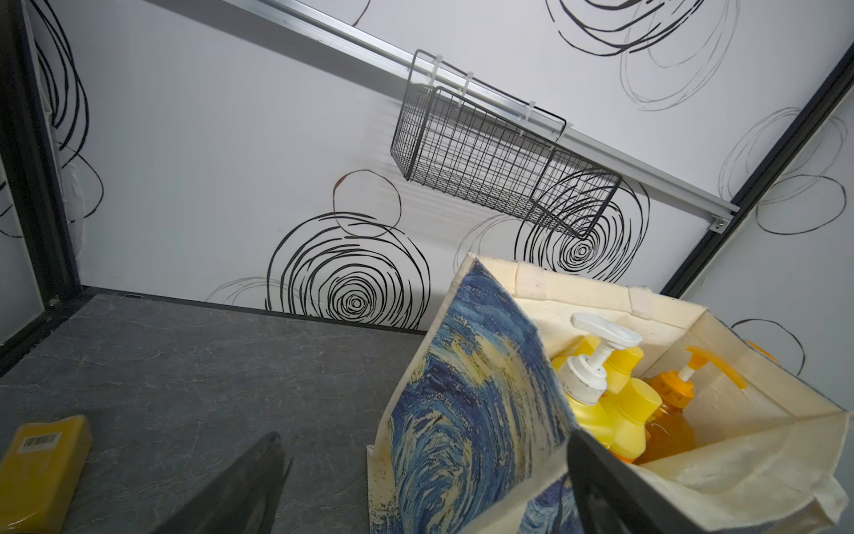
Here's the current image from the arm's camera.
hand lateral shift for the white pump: right 13.0 centimeters
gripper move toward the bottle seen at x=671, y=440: right 26.4 centimeters, down 20.6 centimeters, forward 14.4 centimeters
